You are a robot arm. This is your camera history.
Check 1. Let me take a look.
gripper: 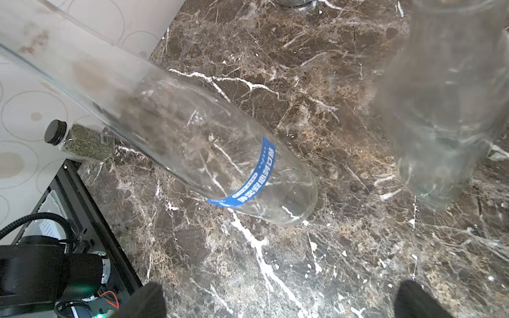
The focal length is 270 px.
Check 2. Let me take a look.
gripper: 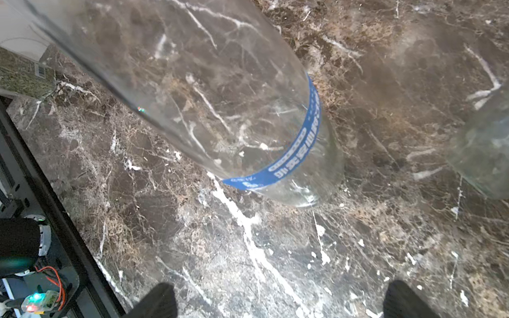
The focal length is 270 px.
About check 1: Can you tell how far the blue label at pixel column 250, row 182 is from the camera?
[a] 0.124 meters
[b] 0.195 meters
[b] 0.195 meters
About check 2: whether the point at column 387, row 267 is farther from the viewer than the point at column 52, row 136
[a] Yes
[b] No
[b] No
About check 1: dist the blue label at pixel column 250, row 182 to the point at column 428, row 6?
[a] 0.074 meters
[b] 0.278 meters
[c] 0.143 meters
[c] 0.143 meters
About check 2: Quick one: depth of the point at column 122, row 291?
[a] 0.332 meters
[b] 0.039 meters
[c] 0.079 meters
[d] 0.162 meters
[a] 0.332 meters
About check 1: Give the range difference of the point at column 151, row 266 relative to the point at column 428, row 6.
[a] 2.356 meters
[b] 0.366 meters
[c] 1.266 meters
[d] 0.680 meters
[b] 0.366 meters
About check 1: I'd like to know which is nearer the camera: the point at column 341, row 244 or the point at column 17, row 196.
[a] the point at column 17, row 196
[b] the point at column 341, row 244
[b] the point at column 341, row 244
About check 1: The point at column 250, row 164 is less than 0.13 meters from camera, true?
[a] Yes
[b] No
[b] No
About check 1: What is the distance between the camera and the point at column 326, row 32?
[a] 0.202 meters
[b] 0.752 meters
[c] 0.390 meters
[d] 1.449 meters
[c] 0.390 meters
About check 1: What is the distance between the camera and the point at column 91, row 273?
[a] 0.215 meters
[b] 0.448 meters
[b] 0.448 meters
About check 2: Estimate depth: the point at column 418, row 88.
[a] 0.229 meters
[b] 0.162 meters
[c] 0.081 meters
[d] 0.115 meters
[a] 0.229 meters
